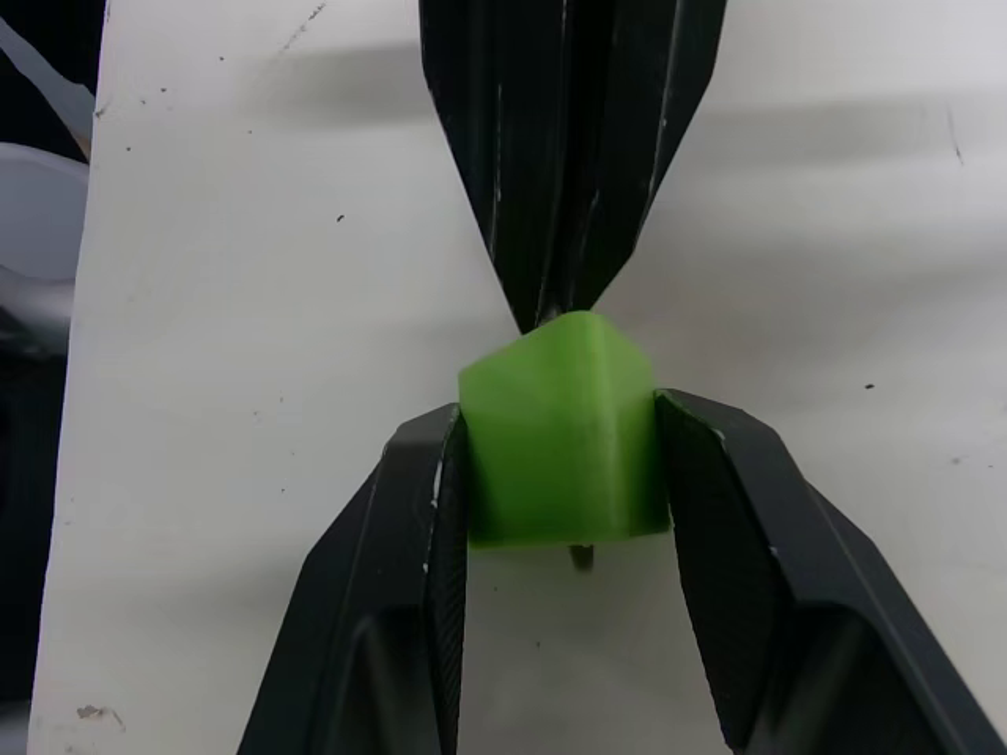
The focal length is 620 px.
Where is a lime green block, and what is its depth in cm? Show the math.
Pixel: (557, 408)
Edge pixels: (547, 324), (571, 543)
Size in the image = √((571 - 547)² + (543 - 324)²) = 220 px
True size ≈ 2.8 cm
Depth = focal length · true size / size in the image = 620 · 2.8 / 220 = 7.9 cm
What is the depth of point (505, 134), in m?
0.074
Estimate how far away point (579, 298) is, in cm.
8.9
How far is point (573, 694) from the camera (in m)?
0.083
